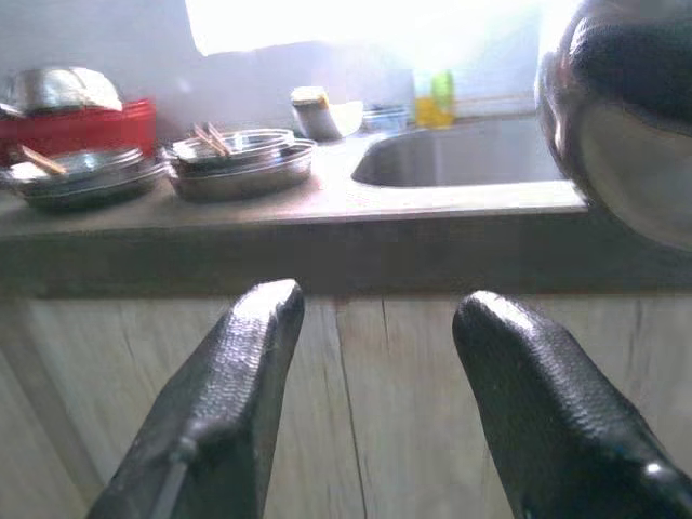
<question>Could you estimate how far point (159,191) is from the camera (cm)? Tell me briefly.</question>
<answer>It's roughly 55.4cm from the lens.</answer>
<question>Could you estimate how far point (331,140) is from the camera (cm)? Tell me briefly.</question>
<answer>It's roughly 77.9cm from the lens.</answer>
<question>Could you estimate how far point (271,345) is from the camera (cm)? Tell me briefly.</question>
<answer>It's roughly 7.1cm from the lens.</answer>
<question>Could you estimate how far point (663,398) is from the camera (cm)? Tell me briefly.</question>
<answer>It's roughly 41.7cm from the lens.</answer>
